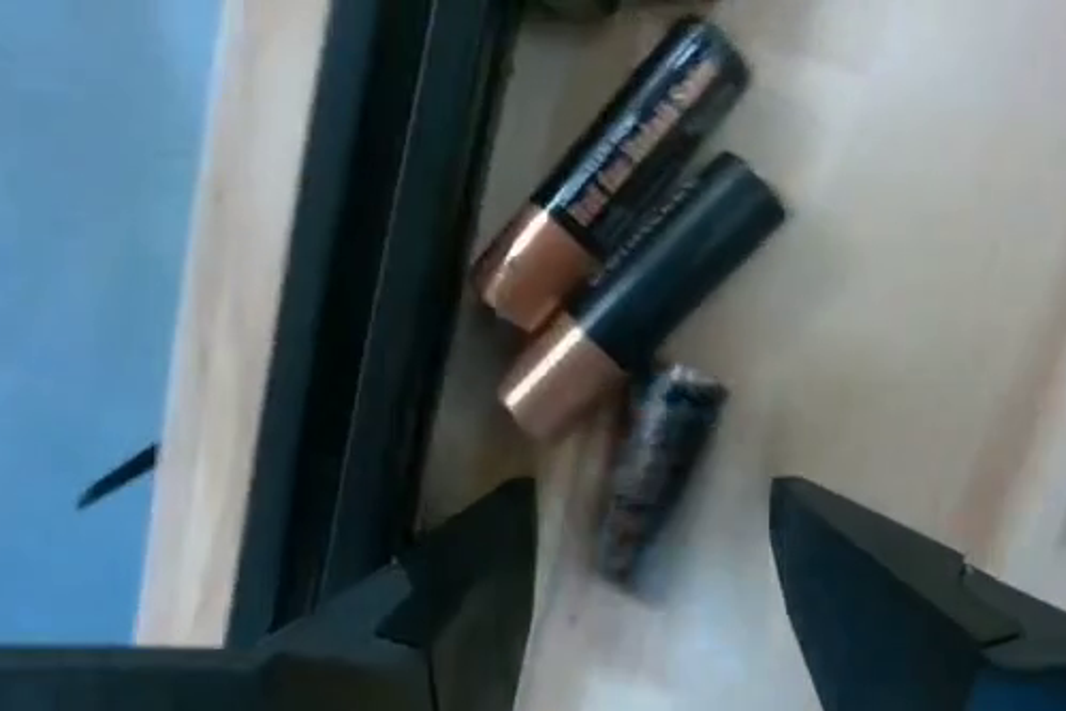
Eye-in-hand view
[INFO] Euclidean distance the black frame rail at column 387, row 278 to the small dark battery at column 648, row 462: 1.8 in
[INFO] estimated width of the small dark battery: 0.5 in
[INFO] the black frame rail z-depth: 3.8 in
[INFO] depth of the small dark battery: 4.1 in
